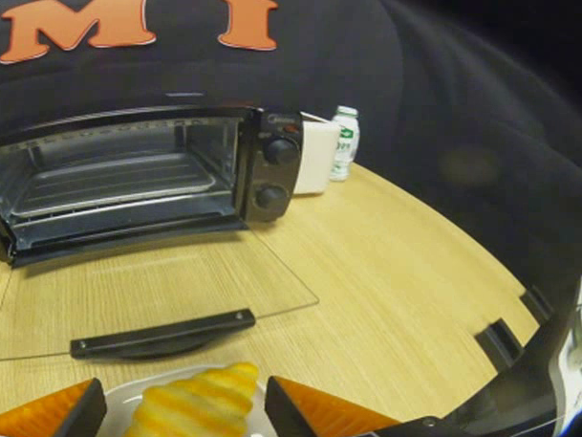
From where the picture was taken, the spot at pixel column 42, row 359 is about 181 mm away.
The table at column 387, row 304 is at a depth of 354 mm.
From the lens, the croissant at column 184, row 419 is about 165 mm away.
